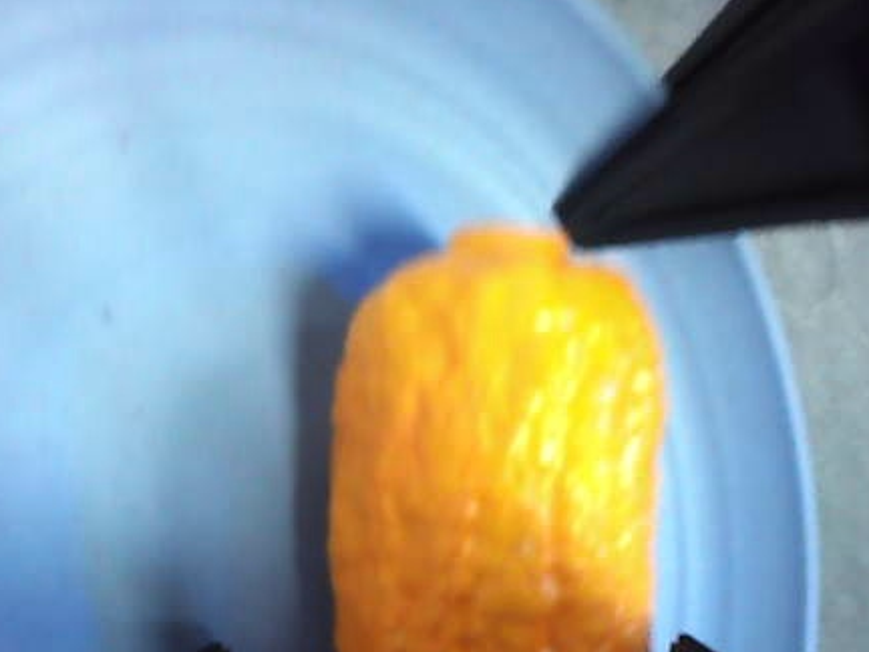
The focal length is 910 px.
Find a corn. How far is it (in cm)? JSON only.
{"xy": [489, 606], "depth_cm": 11.1}
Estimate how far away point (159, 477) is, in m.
0.13
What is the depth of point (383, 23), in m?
0.15
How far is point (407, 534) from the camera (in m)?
0.11
